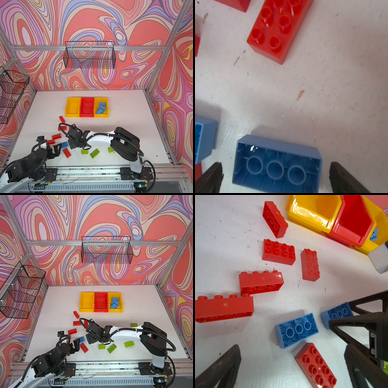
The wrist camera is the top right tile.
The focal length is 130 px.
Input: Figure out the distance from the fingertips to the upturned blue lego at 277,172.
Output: 0.8 cm
